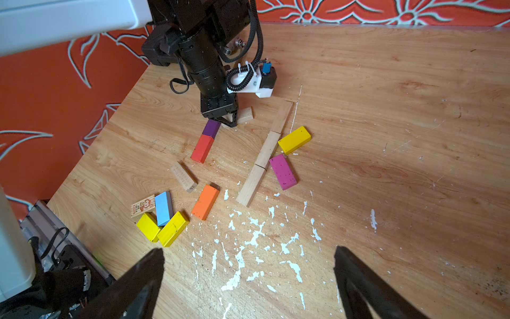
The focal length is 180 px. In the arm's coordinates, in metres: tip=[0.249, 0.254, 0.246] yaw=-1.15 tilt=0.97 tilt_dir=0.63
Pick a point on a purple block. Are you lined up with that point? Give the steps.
Purple block: pixel (211, 127)
Spot straight below the gripper: (290, 255)
Gap right in the picture ≈ -0.160 m
Gap up in the picture ≈ 0.250 m
Picture right, in the arm's axes = (cos(yaw), sin(yaw)) = (cos(-1.15), sin(-1.15)) = (0.408, -0.913)
Picture up, in the arm's axes = (-sin(yaw), cos(yaw)) = (0.913, 0.408)
Move = gap right × picture right + gap up × picture up = -0.160 × (0.408, -0.913) + 0.250 × (0.913, 0.408) = (0.163, 0.248) m
New position = tip + move = (0.249, 0.254) + (0.163, 0.248) = (0.412, 0.502) m
Length of the move = √(0.163² + 0.248²) = 0.297 m
Lined up (within 0.02 m)? 0.297 ≥ 0.02, so no
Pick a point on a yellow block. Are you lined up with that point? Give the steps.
Yellow block: pixel (300, 136)
Spot straight below the gripper: (290, 255)
Gap right in the picture ≈ 0.039 m
Gap up in the picture ≈ 0.196 m
Picture right, in the arm's axes = (cos(yaw), sin(yaw)) = (cos(-1.15), sin(-1.15)) = (0.408, -0.913)
Picture up, in the arm's axes = (-sin(yaw), cos(yaw)) = (0.913, 0.408)
Move = gap right × picture right + gap up × picture up = 0.039 × (0.408, -0.913) + 0.196 × (0.913, 0.408) = (0.195, 0.044) m
New position = tip + move = (0.249, 0.254) + (0.195, 0.044) = (0.444, 0.298) m
Length of the move = √(0.195² + 0.044²) = 0.200 m
Lined up (within 0.02 m)? 0.200 ≥ 0.02, so no
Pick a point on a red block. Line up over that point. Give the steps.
Red block: pixel (204, 144)
Spot straight below the gripper: (290, 255)
Gap right in the picture ≈ -0.174 m
Gap up in the picture ≈ 0.211 m
Picture right, in the arm's axes = (cos(yaw), sin(yaw)) = (cos(-1.15), sin(-1.15)) = (0.408, -0.913)
Picture up, in the arm's axes = (-sin(yaw), cos(yaw)) = (0.913, 0.408)
Move = gap right × picture right + gap up × picture up = -0.174 × (0.408, -0.913) + 0.211 × (0.913, 0.408) = (0.122, 0.245) m
New position = tip + move = (0.249, 0.254) + (0.122, 0.245) = (0.371, 0.499) m
Length of the move = √(0.122² + 0.245²) = 0.274 m
Already lined up (within 0.02 m)? 0.274 ≥ 0.02, so no
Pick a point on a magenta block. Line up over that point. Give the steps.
Magenta block: pixel (285, 177)
Spot straight below the gripper: (290, 255)
Gap right in the picture ≈ 0.003 m
Gap up in the picture ≈ 0.120 m
Picture right, in the arm's axes = (cos(yaw), sin(yaw)) = (cos(-1.15), sin(-1.15)) = (0.408, -0.913)
Picture up, in the arm's axes = (-sin(yaw), cos(yaw)) = (0.913, 0.408)
Move = gap right × picture right + gap up × picture up = 0.003 × (0.408, -0.913) + 0.120 × (0.913, 0.408) = (0.111, 0.046) m
New position = tip + move = (0.249, 0.254) + (0.111, 0.046) = (0.360, 0.300) m
Length of the move = √(0.111² + 0.046²) = 0.120 m
Already lined up (within 0.02 m)? 0.120 ≥ 0.02, so no
